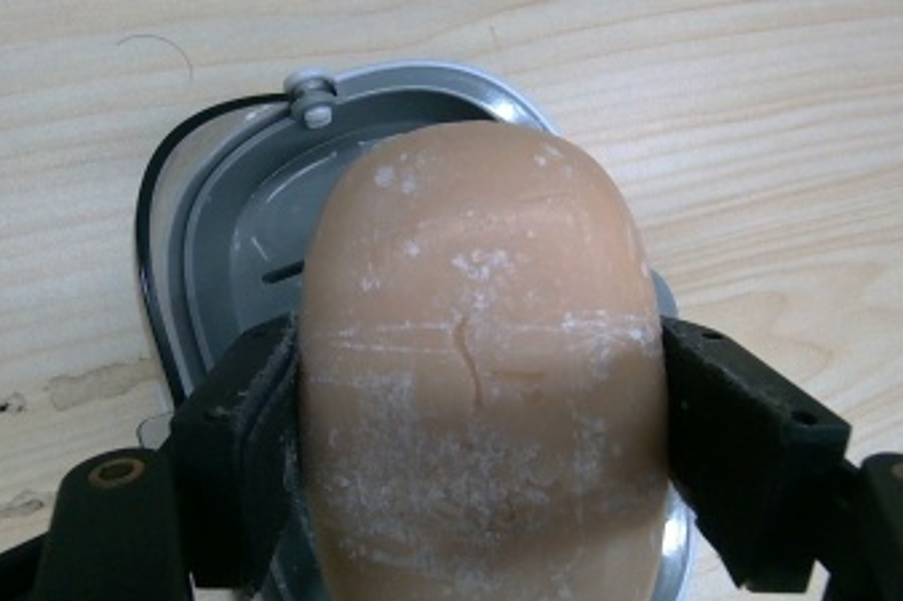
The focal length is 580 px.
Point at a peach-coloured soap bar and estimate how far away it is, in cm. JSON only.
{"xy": [484, 385], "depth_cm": 7.0}
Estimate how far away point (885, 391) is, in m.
0.186
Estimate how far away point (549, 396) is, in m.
0.071
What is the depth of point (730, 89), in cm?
19.0
